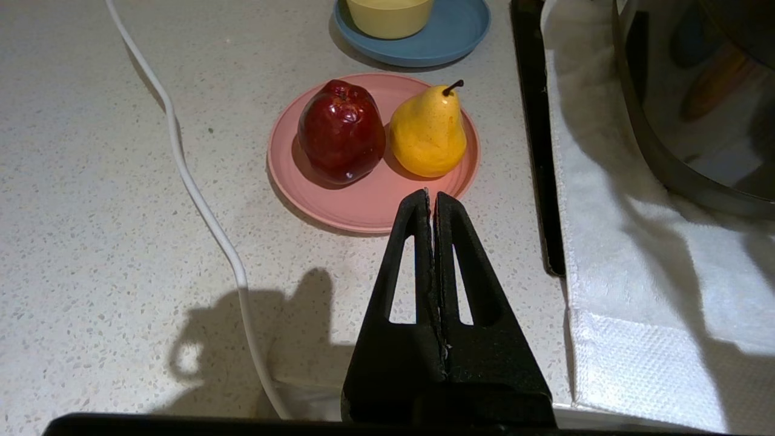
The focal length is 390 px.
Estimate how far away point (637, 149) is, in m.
0.38
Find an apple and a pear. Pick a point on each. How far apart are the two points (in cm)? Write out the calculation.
Apple: at (340, 122), depth ≈ 30.5 cm
Pear: at (426, 122), depth ≈ 31.6 cm
Difference across the image ≈ 6.8 cm
Depth difference = 31.6 − 30.5 = 1.1 cm
Distance = √(difference across the image² + depth difference²) = √(6.8² + 1.1²) = 6.9 cm
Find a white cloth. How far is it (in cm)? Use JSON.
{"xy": [671, 262], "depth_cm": 32.2}
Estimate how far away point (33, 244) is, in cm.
31.6
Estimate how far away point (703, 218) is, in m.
0.35
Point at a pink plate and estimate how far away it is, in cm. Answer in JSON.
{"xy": [356, 208], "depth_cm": 34.0}
